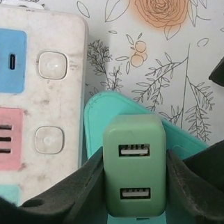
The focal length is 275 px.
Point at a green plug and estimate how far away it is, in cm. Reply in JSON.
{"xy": [133, 172], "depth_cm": 11.5}
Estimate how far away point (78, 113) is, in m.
0.156
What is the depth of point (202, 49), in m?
0.209
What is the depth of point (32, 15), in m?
0.149
